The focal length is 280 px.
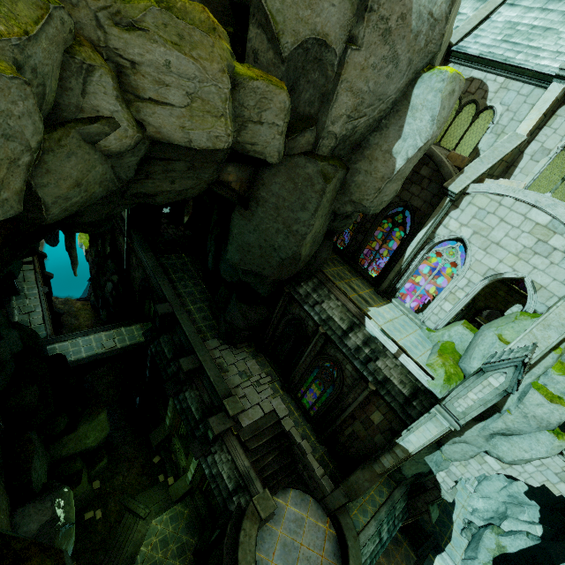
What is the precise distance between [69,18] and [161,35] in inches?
74.2

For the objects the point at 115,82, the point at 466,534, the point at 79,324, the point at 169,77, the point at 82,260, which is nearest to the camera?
the point at 115,82

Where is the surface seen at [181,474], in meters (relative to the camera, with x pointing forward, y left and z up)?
(20.36, 7.28, -13.84)

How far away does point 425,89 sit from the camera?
958 centimetres

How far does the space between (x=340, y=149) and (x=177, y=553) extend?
2444cm

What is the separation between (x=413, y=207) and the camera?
14328 millimetres

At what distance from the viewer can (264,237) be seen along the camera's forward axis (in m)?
12.9

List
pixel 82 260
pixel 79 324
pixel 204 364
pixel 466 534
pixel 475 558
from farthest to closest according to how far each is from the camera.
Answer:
pixel 82 260 → pixel 79 324 → pixel 466 534 → pixel 475 558 → pixel 204 364

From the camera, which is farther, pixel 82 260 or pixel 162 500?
pixel 82 260

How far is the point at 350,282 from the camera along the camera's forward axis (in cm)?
1599

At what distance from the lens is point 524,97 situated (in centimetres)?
1309

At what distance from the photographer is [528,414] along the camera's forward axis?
430 inches

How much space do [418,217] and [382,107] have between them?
6155mm

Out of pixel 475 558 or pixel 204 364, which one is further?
pixel 475 558

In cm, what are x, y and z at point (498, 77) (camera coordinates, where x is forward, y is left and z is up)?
(1367, -1045, 993)

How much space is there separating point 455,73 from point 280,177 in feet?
21.6

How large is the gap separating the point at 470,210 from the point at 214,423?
52.6 feet

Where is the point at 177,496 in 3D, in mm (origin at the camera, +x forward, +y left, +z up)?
(18766, 7008, -14221)

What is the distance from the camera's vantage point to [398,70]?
921 centimetres

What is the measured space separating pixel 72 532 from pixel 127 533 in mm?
5084

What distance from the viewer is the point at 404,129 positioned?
33.4 ft

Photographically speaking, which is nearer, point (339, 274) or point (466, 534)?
point (339, 274)

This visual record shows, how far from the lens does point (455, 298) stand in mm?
13547
